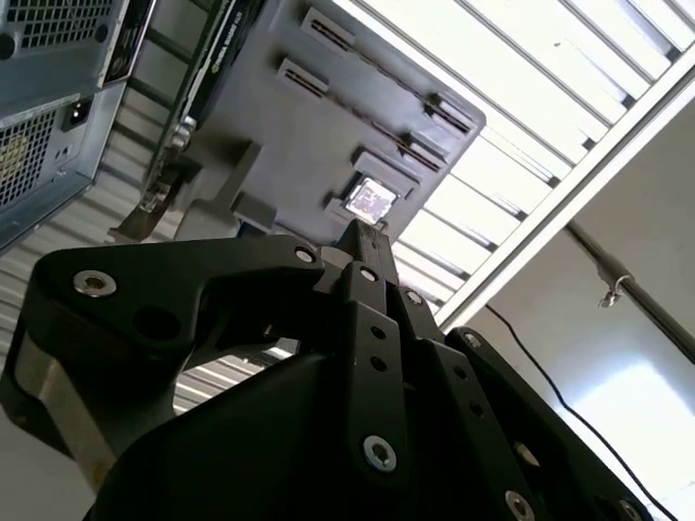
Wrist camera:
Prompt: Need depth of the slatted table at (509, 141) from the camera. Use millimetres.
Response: 353 millimeters.

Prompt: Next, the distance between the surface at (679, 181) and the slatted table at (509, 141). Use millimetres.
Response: 1208 millimeters.

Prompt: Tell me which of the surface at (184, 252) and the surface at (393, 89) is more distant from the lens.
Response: The surface at (393, 89).

